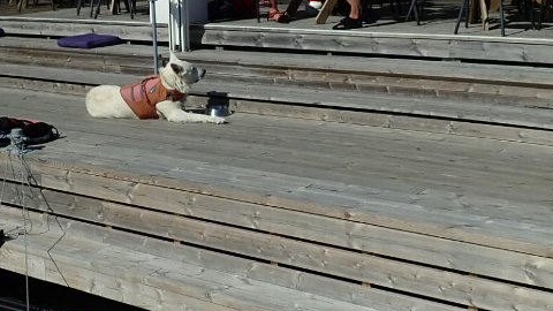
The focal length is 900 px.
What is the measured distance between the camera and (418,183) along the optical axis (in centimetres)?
496

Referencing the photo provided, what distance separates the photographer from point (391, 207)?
450cm

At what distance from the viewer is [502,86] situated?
6.04 m

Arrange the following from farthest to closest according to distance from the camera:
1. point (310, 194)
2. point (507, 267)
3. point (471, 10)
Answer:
1. point (471, 10)
2. point (310, 194)
3. point (507, 267)

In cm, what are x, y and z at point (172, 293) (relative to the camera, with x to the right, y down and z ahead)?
(-54, 71, 470)

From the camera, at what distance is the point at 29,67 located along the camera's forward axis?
8.90 meters

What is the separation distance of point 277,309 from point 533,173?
173cm

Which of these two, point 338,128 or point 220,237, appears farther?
point 338,128

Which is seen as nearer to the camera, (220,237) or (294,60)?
(220,237)

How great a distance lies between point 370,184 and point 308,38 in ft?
9.12

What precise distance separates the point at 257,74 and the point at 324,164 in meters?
2.06

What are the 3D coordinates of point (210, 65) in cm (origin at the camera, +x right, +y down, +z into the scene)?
(-57, -78, 766)

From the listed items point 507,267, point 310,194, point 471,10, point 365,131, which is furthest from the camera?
point 471,10

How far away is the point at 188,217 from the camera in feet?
16.6

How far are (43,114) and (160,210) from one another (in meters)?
2.58

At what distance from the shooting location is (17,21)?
965 centimetres

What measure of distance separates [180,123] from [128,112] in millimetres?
464

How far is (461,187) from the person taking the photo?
16.0 feet

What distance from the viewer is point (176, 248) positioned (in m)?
5.10

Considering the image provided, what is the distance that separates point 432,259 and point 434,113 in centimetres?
206

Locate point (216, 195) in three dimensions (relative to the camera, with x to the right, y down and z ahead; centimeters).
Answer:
(-33, 22, 493)

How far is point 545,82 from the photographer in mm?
5901

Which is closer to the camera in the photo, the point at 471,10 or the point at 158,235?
the point at 158,235
